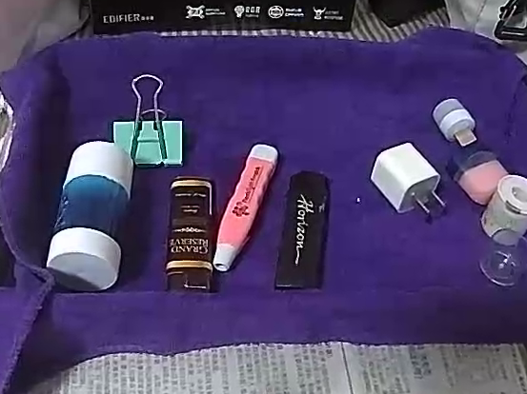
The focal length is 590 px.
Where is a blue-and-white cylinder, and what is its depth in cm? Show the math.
Position in the image: (92, 216)
Opposite edges: (58, 211), (124, 220)
Size in pixels = sqrt((124 - 58)**2 + (220 - 211)**2) = 67 px
True size ~ 3.4 cm
Distance from the camera = focal length * true size / size in pixels = 590 * 3.4 / 67 = 29.9 cm
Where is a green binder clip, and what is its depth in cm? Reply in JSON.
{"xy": [152, 132], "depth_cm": 33.9}
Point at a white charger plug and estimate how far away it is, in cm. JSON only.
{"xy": [404, 178], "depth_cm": 31.6}
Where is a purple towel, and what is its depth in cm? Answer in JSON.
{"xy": [273, 183], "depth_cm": 34.2}
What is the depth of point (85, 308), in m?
0.253
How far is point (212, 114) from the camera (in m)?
0.374
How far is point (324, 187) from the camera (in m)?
0.327
